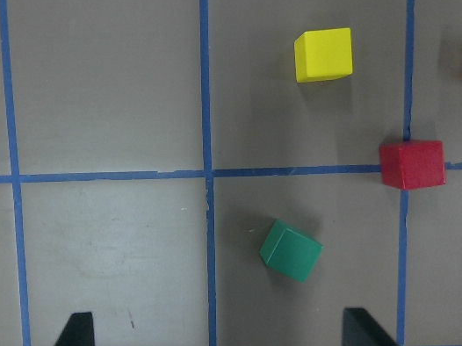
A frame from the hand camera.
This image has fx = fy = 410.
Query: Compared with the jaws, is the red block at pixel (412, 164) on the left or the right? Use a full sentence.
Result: The red block at pixel (412, 164) lies to the gripper's right.
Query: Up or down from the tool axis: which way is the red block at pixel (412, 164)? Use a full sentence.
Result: In the end effector's frame, the vertical direction toward the red block at pixel (412, 164) is up.
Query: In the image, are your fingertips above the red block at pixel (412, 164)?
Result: No.
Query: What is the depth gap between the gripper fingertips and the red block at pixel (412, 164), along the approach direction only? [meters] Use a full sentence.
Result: The fingertips would draw even with the red block at pixel (412, 164) after a forward move of 0.296 m.
